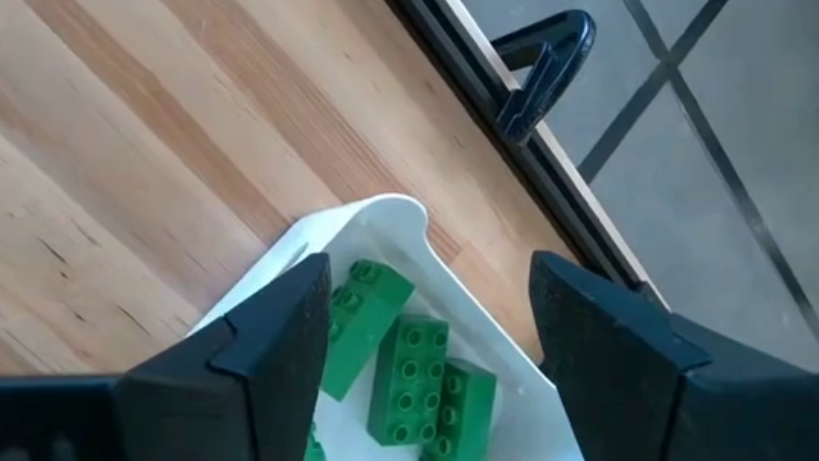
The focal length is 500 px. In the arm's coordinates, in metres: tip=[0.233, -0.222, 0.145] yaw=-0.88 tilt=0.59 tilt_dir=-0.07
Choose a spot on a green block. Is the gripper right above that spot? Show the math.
Green block: pixel (404, 402)
Going straight down, the gripper lands at: (282, 240)
Offset right in the image ≈ 0.062 m
Offset up in the image ≈ -0.084 m
Image right, in the arm's axes = (cos(yaw), sin(yaw)) = (cos(-0.88), sin(-0.88)) = (0.637, -0.771)
Image up, in the arm's axes = (-sin(yaw), cos(yaw)) = (0.771, 0.637)
Move = offset right × image right + offset up × image up = 0.062 × (0.637, -0.771) + (-0.084) × (0.771, 0.637) = (-0.025, -0.101) m
New position = tip + move = (0.233, -0.222) + (-0.025, -0.101) = (0.208, -0.323) m
Distance to move = √((-0.025)² + (-0.101)²) = 0.104 m
Lined up (within 0.02 m)? 0.104 ≥ 0.02, so no
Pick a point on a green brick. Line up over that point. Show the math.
Green brick: pixel (462, 406)
Going straight down, the gripper lands at: (282, 240)
Offset right in the image ≈ 0.091 m
Offset up in the image ≈ -0.087 m
Image right, in the arm's axes = (cos(yaw), sin(yaw)) = (cos(-0.88), sin(-0.88)) = (0.637, -0.771)
Image up, in the arm's axes = (-sin(yaw), cos(yaw)) = (0.771, 0.637)
Move = offset right × image right + offset up × image up = 0.091 × (0.637, -0.771) + (-0.087) × (0.771, 0.637) = (-0.009, -0.126) m
New position = tip + move = (0.233, -0.222) + (-0.009, -0.126) = (0.224, -0.348) m
Distance to move = √((-0.009)² + (-0.126)²) = 0.126 m
Lined up to begin with (within 0.02 m)? 0.126 ≥ 0.02, so no
